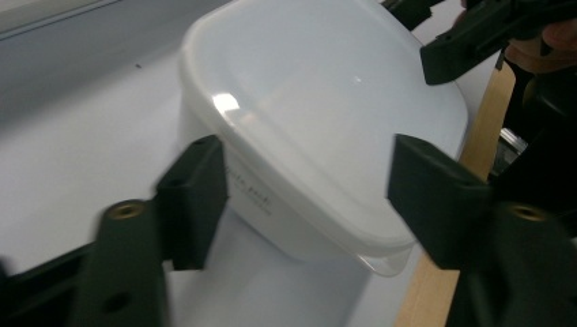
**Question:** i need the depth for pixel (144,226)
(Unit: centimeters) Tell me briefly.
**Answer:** Pixel (144,226) lies at roughly 6.4 centimeters from the camera.

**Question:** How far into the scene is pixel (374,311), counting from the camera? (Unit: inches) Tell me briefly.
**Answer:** The estimated depth of pixel (374,311) from the camera is 6.0 inches.

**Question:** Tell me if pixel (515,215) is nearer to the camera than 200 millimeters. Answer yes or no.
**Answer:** yes

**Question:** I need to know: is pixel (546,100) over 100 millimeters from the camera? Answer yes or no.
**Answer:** yes

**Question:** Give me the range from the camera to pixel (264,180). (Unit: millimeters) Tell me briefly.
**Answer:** Measured from the camera, pixel (264,180) is 95 millimeters away.

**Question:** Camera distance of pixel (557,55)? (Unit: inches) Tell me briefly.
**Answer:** Pixel (557,55) is at a depth of 6.9 inches.

